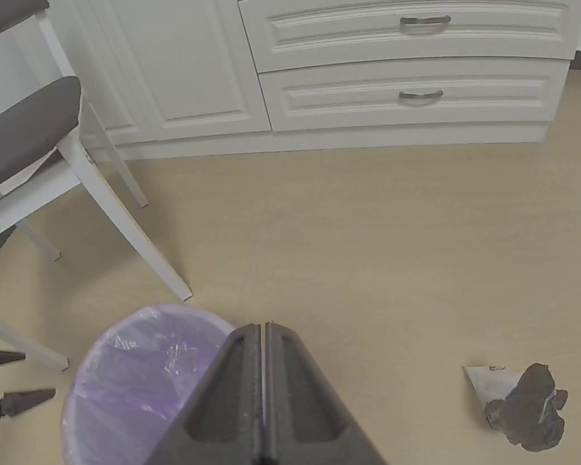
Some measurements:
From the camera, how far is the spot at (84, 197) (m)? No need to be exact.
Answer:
0.90 m
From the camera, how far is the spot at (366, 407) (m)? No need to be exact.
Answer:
0.44 m
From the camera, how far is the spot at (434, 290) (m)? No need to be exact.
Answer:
0.53 m
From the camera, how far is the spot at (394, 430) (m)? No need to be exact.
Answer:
0.41 m
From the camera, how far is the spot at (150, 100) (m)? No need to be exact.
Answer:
0.75 m
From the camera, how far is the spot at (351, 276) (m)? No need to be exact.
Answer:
0.58 m
